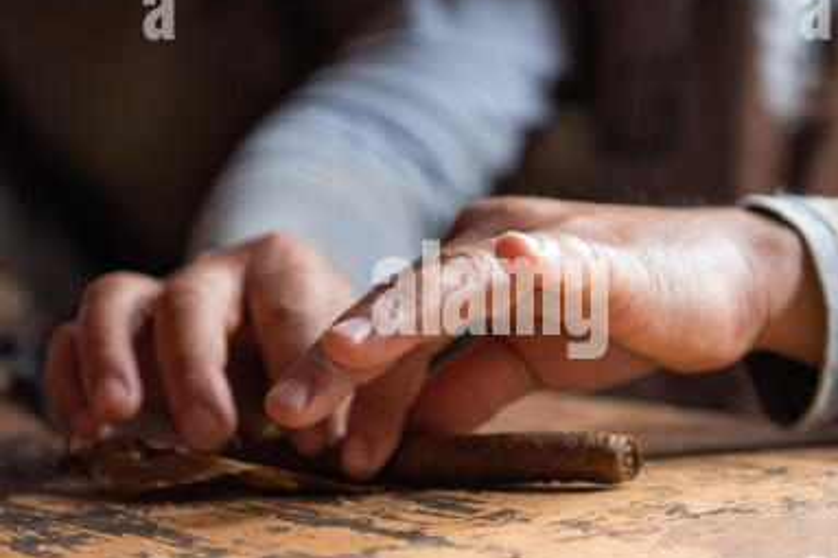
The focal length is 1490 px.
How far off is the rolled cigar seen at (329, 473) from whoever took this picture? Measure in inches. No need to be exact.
19 inches

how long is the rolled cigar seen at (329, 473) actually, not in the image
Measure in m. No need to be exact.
0.18 metres

